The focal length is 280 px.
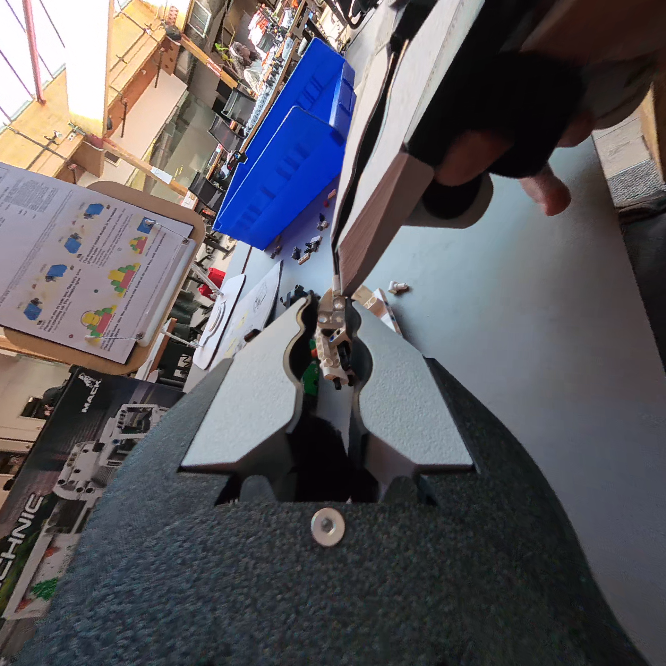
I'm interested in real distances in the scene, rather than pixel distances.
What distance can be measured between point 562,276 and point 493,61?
106 mm

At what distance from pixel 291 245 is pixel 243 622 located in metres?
0.468

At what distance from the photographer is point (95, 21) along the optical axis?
4.154 metres

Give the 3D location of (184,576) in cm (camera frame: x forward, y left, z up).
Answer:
(4.4, 2.3, -3.8)

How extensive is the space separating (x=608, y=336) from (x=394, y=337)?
9.5cm

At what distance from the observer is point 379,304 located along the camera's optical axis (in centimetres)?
21.1

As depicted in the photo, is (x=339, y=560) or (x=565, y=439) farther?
(x=565, y=439)

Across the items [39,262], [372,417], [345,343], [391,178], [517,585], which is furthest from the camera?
[39,262]

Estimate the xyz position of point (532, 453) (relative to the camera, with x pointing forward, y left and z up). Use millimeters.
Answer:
(125, -89, -54)

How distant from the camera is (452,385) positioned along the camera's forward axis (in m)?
0.085

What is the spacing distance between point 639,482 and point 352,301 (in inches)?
4.90

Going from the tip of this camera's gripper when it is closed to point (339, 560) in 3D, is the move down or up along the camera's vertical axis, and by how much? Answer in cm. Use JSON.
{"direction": "down", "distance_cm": 5.2}

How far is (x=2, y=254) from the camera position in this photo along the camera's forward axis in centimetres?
49.3

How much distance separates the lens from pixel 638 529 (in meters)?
0.095

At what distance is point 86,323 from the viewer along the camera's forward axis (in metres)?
0.485

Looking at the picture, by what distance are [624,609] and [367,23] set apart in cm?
99.9

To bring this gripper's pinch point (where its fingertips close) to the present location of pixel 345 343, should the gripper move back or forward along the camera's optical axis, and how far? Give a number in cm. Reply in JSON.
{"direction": "forward", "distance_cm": 8.3}

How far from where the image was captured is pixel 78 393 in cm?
43.5

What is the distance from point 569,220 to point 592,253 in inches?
1.00

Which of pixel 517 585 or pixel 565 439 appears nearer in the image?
pixel 517 585

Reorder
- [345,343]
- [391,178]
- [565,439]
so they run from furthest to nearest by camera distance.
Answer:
[345,343], [565,439], [391,178]

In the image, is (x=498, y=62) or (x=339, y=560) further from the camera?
(x=498, y=62)

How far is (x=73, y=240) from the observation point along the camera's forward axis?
510mm

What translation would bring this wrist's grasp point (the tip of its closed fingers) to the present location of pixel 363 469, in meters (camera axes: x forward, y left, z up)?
(0.023, -0.019, -0.100)

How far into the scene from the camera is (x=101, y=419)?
1.436 ft

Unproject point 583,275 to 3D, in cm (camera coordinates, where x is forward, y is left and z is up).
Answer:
(13.5, -12.1, 2.8)

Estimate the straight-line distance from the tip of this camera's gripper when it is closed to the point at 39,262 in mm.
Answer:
633
